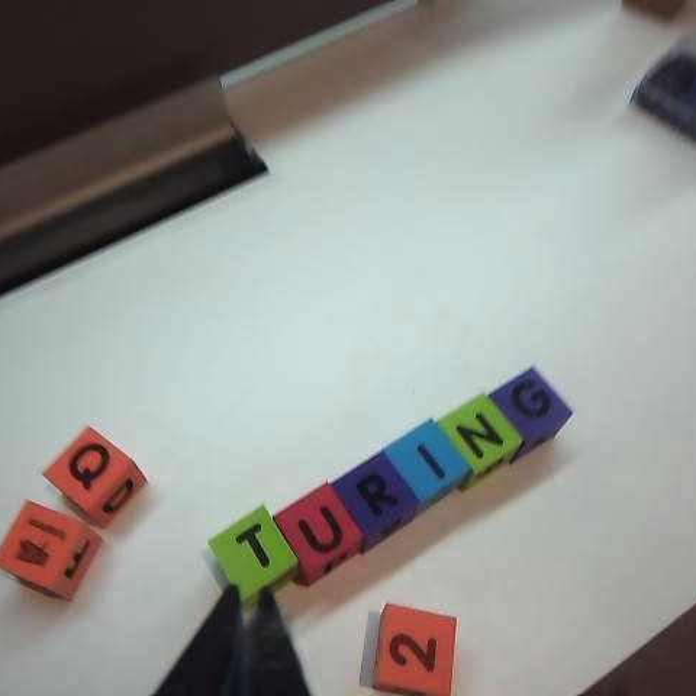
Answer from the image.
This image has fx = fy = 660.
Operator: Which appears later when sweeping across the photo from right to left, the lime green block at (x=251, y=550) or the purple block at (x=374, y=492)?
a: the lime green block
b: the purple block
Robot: a
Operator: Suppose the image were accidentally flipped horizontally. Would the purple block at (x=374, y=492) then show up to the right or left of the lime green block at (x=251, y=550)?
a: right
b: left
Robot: b
